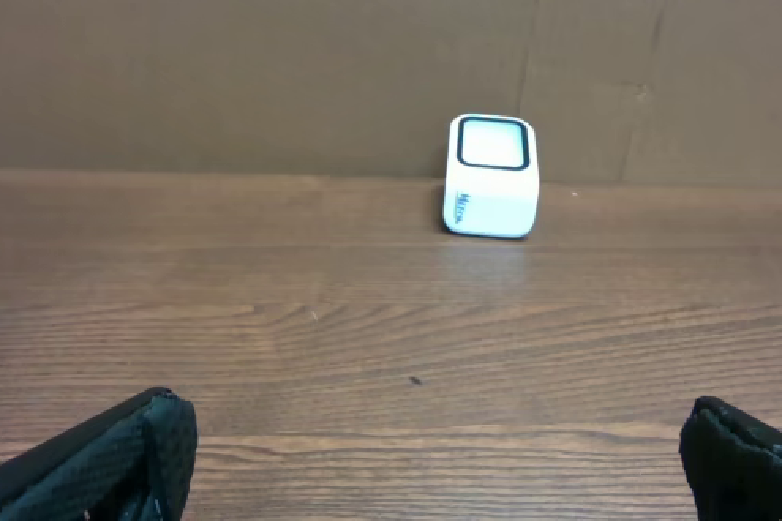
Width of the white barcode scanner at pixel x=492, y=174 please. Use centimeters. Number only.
8.6

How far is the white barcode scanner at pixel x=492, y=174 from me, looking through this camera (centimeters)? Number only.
49.4

